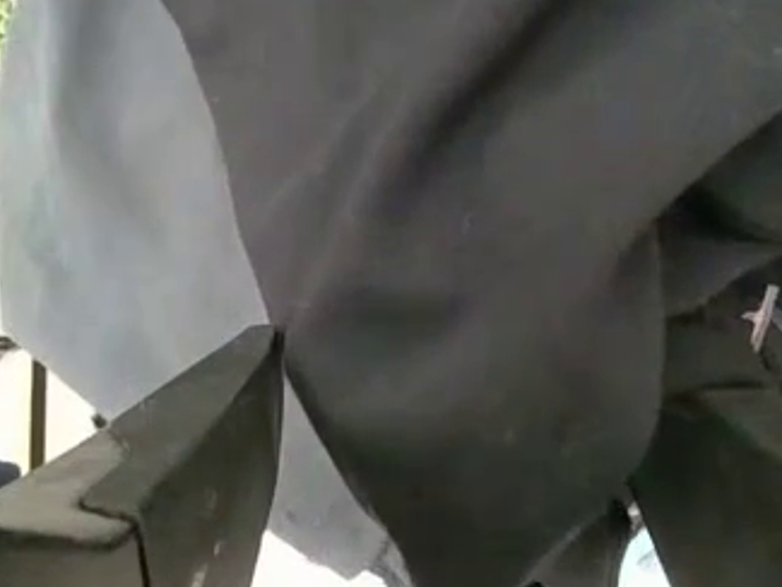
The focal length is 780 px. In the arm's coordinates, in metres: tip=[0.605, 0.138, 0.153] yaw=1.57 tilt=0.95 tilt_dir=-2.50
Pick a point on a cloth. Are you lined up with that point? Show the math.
Cloth: pixel (439, 422)
Going straight down, the gripper lands at: (447, 362)
Offset right in the picture ≈ 0.007 m
Offset up in the picture ≈ -0.010 m
Picture right, in the arm's axes = (cos(yaw), sin(yaw)) = (cos(1.57), sin(1.57)) = (0.001, 1.000)
Picture up, in the arm's axes = (-sin(yaw), cos(yaw)) = (-1.000, 0.001)
Move = offset right × picture right + offset up × picture up = 0.007 × (0.001, 1.000) + (-0.010) × (-1.000, 0.001) = (0.010, 0.007) m
Goal = tip + move = (0.605, 0.138) + (0.010, 0.007) = (0.615, 0.145) m
Length of the move = √(0.010² + 0.007²) = 0.012 m
Lined up (within 0.02 m)? 0.012 < 0.02, so yes
